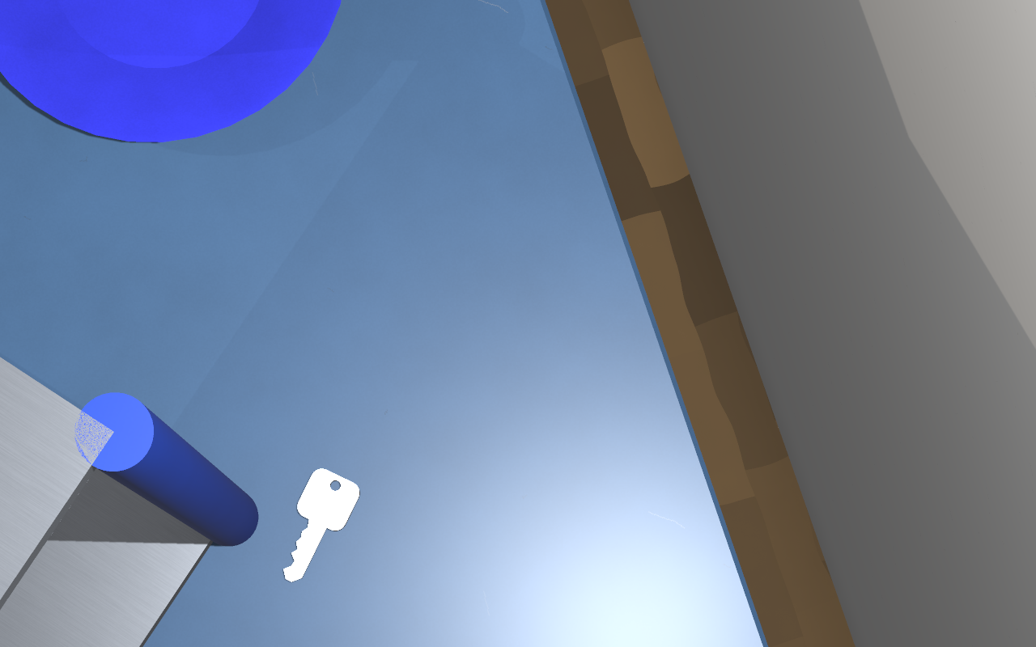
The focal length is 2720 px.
Prompt: depth from camera for the key located at [320, 516]
Response: 102 cm

Prompt: In three-dimensional space, how far apart are the key located at [320, 516] and the spot at [256, 625]?
Response: 5 cm

Prompt: I'd like the distance from the camera to the spot at [256, 625].
Response: 102 cm

Prompt: Tell me how far into the scene the spot at [112, 522] sits, measured from the camera.
Response: 102 cm

Prompt: Where along the depth axis is the spot at [46, 623], counting from the camera?
Response: 101 cm

Prompt: Estimate the camera's range to the spot at [796, 612].
Response: 189 cm

Prompt: Which is more close to camera, the spot at [218, 35] or the spot at [54, 400]?
Response: The spot at [54, 400]

